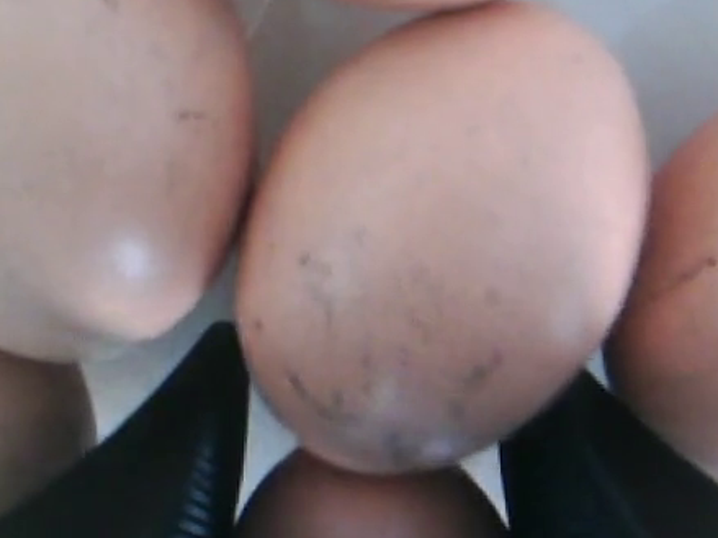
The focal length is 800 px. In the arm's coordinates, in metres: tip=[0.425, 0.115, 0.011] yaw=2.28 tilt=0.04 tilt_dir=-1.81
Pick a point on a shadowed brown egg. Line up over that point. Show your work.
Shadowed brown egg: at (370, 535)
Where the gripper would land: (379, 381)
Gap right in the picture ~ 0.000 m
Gap up in the picture ~ 0.003 m
Picture right, in the arm's axes = (cos(yaw), sin(yaw)) = (cos(2.28), sin(2.28)) = (-0.651, 0.759)
Picture up, in the arm's axes = (-sin(yaw), cos(yaw)) = (-0.759, -0.651)
Move = gap right * picture right + gap up * picture up = 0.000 * (-0.651, 0.759) + 0.003 * (-0.759, -0.651) = (-0.002, -0.002) m
Target = tip + move = (0.425, 0.115) + (-0.002, -0.002) = (0.423, 0.113) m
Distance to move = sqrt((-0.002)**2 + (-0.002)**2) = 0.003 m
Already lined up (within 0.02 m)? 0.003 < 0.02, so yes
